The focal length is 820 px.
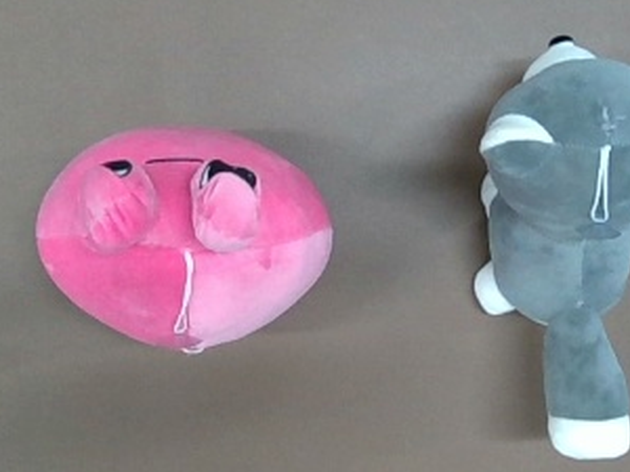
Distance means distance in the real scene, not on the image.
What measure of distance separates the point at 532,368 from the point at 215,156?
30.8cm

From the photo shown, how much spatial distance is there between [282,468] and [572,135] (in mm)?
348

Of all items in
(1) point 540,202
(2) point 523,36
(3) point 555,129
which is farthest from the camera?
(2) point 523,36

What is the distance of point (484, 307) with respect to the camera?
0.618 metres

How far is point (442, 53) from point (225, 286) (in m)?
0.252

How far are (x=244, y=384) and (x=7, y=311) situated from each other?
19.0cm

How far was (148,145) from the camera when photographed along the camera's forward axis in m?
0.488

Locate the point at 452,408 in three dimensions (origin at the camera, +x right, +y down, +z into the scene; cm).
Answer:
(10.7, 13.3, 62.9)

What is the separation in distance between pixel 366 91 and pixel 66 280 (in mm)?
255

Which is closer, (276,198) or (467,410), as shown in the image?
(276,198)

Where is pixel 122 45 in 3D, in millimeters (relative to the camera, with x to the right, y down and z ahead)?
(-143, -143, 612)

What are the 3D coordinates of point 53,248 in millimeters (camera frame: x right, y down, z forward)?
(-157, 7, 500)

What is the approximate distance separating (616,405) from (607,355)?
32 mm

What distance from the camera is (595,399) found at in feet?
1.685

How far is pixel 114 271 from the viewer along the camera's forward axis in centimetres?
47.8

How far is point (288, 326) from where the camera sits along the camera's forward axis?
2.060 ft

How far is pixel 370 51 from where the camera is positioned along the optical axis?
0.605 meters

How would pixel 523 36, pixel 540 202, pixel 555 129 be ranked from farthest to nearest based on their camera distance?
pixel 523 36, pixel 540 202, pixel 555 129

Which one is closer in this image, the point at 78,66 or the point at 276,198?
the point at 276,198

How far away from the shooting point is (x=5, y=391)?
641 millimetres

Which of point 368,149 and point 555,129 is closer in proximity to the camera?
point 555,129

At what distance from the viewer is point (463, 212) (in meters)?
0.614

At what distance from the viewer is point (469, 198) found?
0.613 meters
